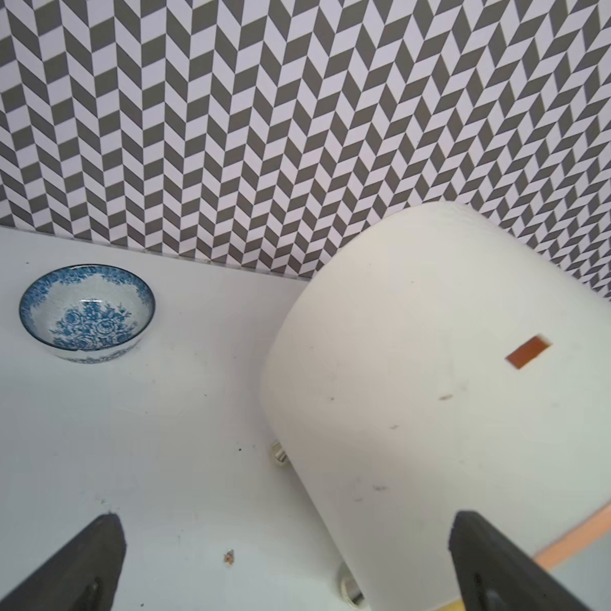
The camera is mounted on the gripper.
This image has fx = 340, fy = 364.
1. Must the end effector translate rightward to align with the blue-and-white bowl near (86, 306)?
a) No
b) Yes
a
2. Ignoring left-right and up-down, how far ahead of the fingers along the gripper's axis is the blue-and-white bowl near (86, 306)?
a) 11.6 inches
b) 5.3 inches
a
